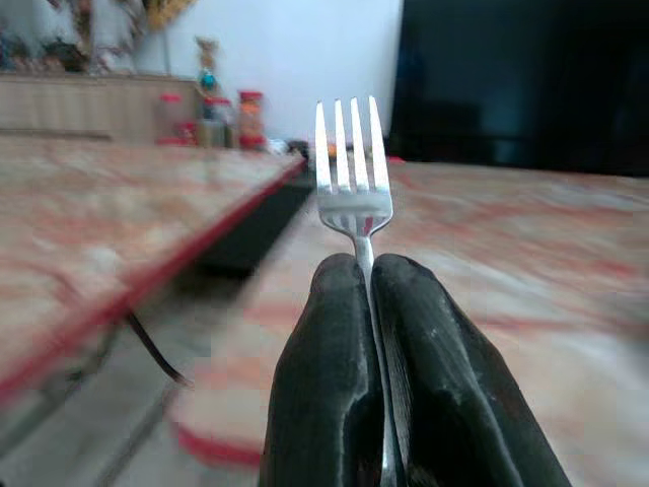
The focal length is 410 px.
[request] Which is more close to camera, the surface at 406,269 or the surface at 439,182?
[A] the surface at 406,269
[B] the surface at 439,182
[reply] A
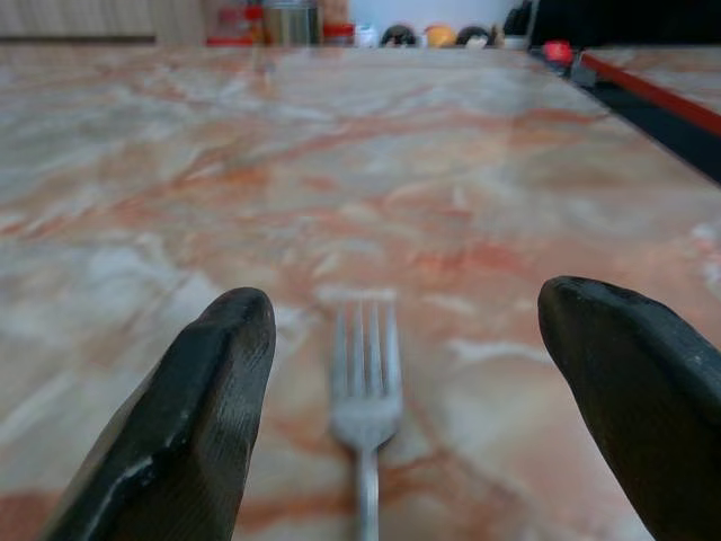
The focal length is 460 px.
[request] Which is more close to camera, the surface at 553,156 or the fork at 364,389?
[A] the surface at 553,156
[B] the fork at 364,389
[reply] B
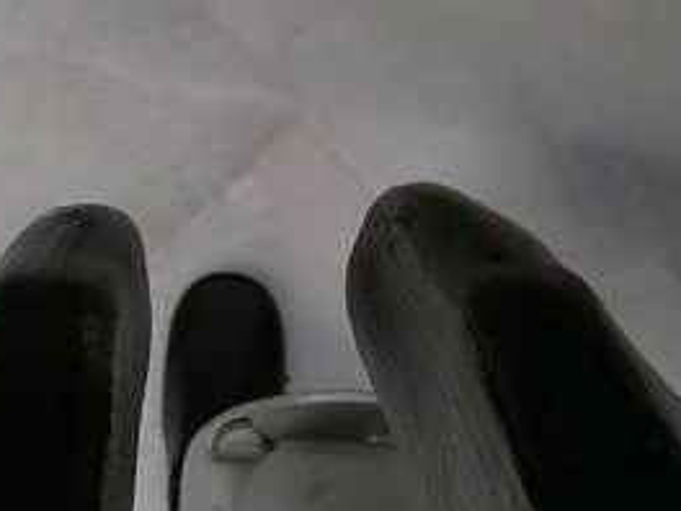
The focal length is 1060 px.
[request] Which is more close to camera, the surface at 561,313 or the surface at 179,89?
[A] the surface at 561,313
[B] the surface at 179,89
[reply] A
